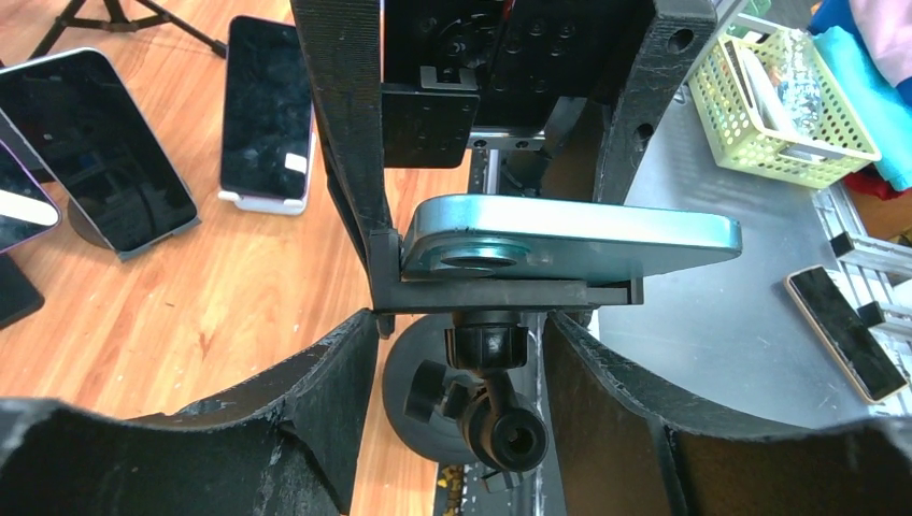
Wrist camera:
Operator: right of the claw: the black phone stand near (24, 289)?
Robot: no
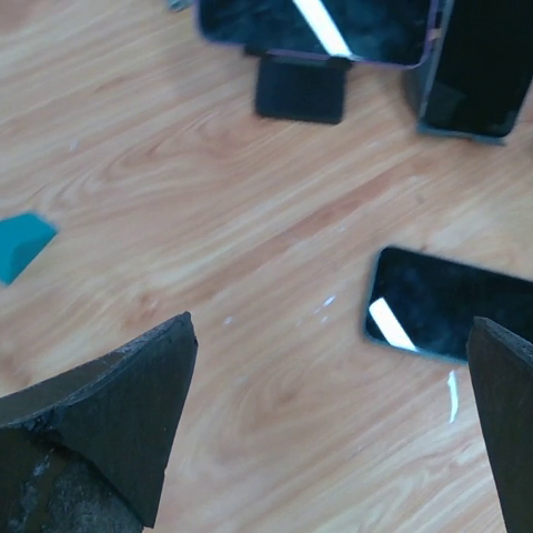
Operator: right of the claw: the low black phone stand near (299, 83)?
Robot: no
